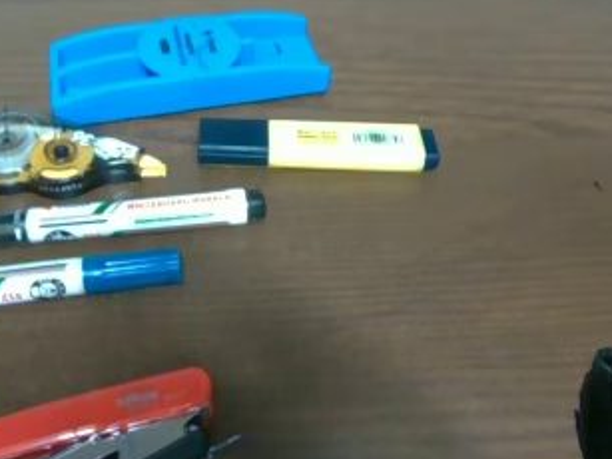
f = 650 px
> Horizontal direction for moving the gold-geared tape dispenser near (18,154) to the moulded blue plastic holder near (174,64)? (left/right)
right
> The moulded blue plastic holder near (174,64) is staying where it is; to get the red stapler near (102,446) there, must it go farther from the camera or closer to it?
farther
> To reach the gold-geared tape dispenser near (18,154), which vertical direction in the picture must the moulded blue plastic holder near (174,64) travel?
down
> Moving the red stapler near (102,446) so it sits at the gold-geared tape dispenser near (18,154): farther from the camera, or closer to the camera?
farther
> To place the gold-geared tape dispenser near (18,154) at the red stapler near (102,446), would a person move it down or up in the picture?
down
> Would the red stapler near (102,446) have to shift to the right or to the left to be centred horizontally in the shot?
right
